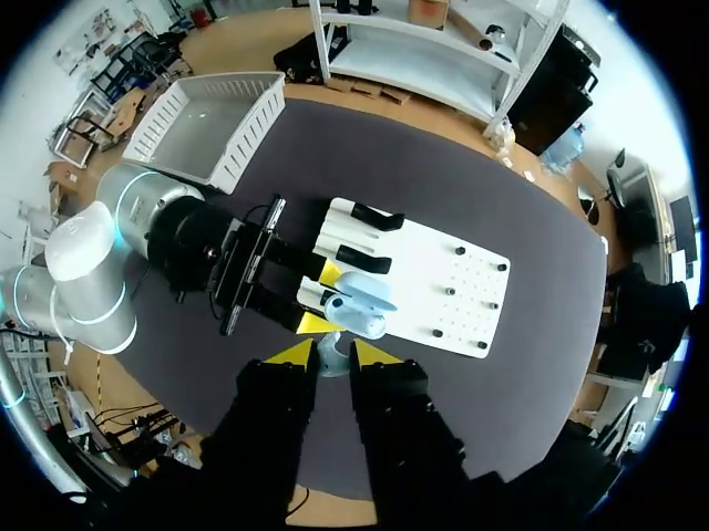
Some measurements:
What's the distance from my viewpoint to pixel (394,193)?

Close to 33.8 centimetres.

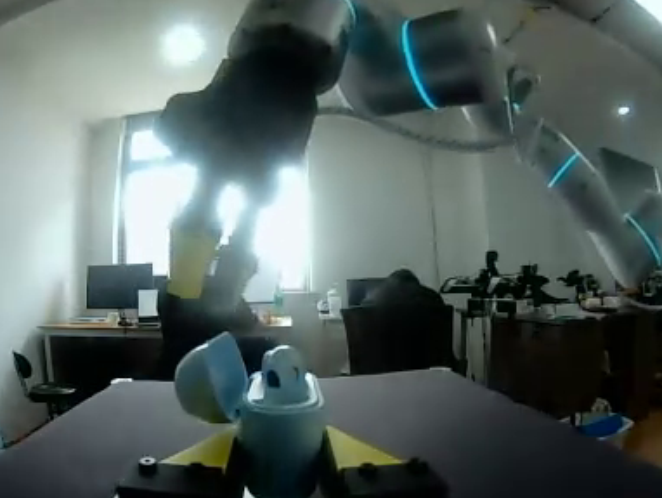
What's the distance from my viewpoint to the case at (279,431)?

Close to 9.4 centimetres.

